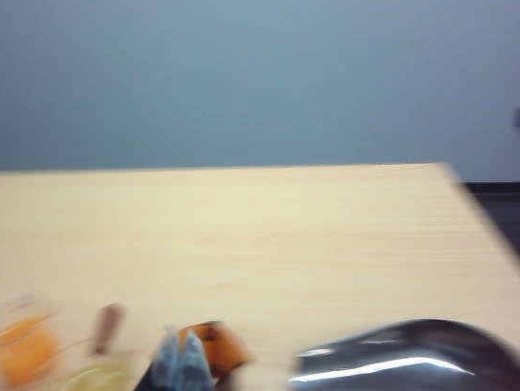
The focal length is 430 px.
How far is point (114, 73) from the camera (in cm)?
162.2
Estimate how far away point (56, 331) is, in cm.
43.3
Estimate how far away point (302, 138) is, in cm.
171.5
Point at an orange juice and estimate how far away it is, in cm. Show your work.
Position in the image: (26, 344)
Edge pixels: (10, 324), (41, 376)
Span in the image = sqrt((41 - 10)**2 + (376 - 324)**2) = 61 px
Real span ~ 5.4 cm
Distance from the camera = focal length * real span / span in the image = 430 * 5.4 / 61 = 38.1 cm
